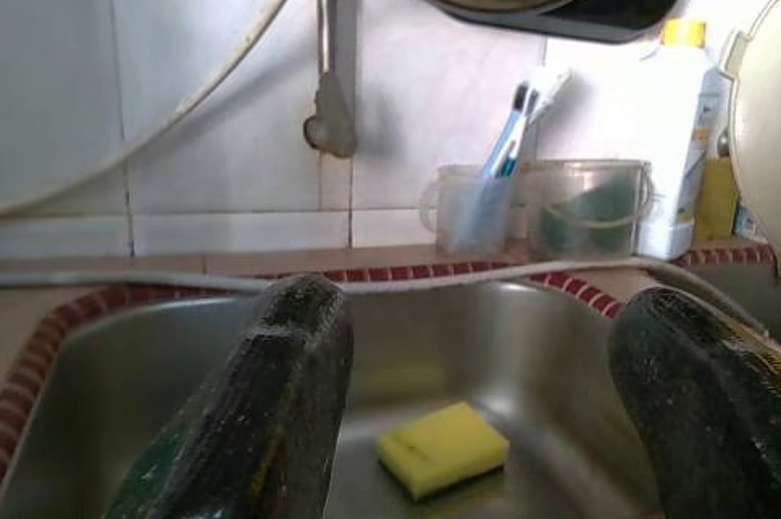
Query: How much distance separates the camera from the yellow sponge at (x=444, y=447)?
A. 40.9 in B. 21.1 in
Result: B
